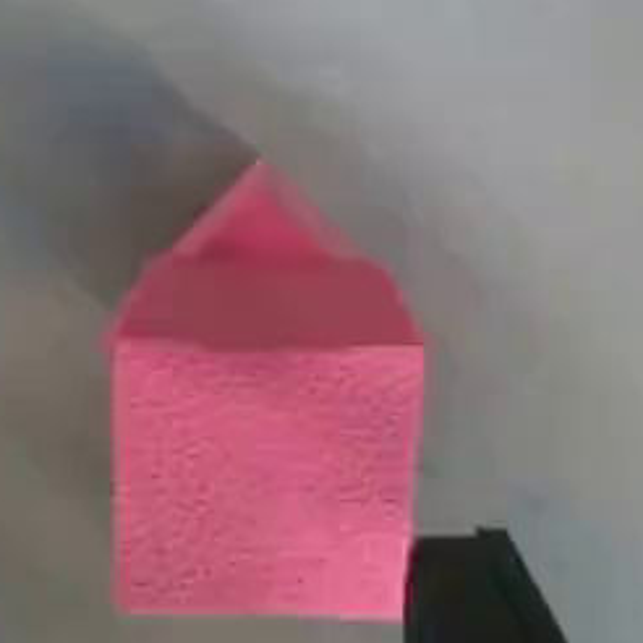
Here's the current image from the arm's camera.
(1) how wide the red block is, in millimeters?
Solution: 58mm
